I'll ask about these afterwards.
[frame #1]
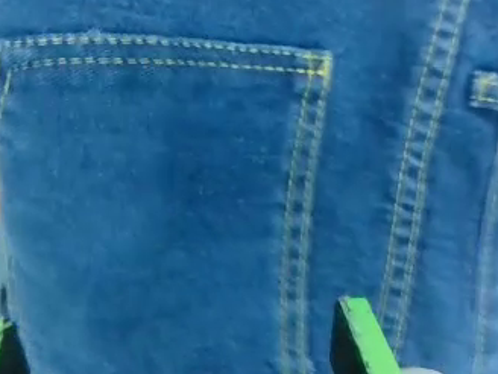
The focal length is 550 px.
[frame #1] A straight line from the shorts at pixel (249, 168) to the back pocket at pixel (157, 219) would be 3.6 centimetres long.
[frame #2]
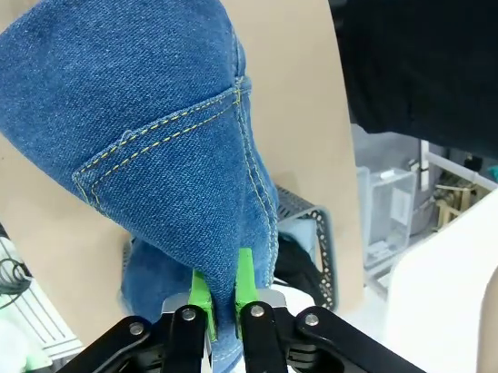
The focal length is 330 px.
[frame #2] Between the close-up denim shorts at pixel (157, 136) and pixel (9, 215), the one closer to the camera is the close-up denim shorts at pixel (157, 136).
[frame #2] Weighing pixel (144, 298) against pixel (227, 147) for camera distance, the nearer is pixel (227, 147).
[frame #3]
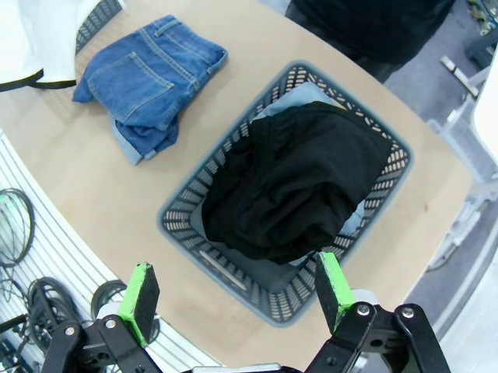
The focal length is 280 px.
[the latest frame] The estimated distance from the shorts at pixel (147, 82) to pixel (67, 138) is 20.8 centimetres.
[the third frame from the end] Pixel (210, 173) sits 17.7 centimetres from the camera.
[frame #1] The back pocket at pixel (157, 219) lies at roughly 16.9 centimetres from the camera.
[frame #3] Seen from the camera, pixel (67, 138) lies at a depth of 48.8 centimetres.
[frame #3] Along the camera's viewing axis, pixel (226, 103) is 48.6 centimetres out.
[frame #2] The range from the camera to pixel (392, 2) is 47.5 centimetres.
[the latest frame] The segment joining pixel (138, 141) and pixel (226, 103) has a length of 16.8 centimetres.
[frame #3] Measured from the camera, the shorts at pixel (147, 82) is 45.8 centimetres away.
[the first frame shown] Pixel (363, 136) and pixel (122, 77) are 8.7 centimetres apart.
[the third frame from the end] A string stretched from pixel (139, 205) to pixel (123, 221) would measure 0.7 centimetres.
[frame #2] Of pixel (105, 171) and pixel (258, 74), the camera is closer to pixel (105, 171).
